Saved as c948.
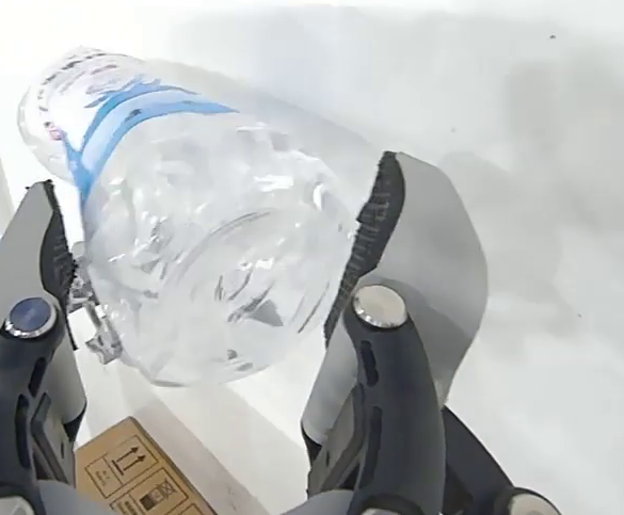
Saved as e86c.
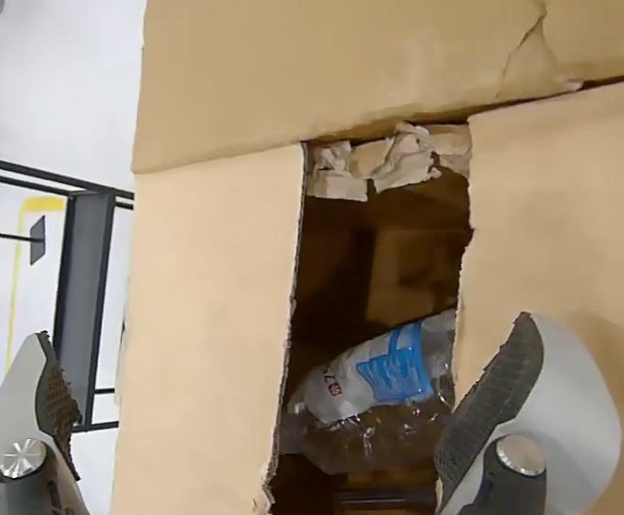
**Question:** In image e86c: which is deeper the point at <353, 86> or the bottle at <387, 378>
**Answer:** the bottle at <387, 378>

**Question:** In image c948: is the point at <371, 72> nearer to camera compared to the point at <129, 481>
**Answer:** yes

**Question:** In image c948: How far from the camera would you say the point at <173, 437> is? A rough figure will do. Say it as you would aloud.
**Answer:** thirty-six centimetres

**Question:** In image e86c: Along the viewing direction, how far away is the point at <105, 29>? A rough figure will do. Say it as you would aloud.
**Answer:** two hundred twenty-five centimetres

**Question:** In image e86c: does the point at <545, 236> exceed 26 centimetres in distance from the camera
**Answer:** no

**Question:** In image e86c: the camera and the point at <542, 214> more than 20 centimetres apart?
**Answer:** no

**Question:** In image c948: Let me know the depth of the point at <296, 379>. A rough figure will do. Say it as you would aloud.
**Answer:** twenty-two centimetres

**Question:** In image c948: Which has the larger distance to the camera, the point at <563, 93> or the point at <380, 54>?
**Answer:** the point at <380, 54>

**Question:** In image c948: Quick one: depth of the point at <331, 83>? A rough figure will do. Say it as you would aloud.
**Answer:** fourteen centimetres

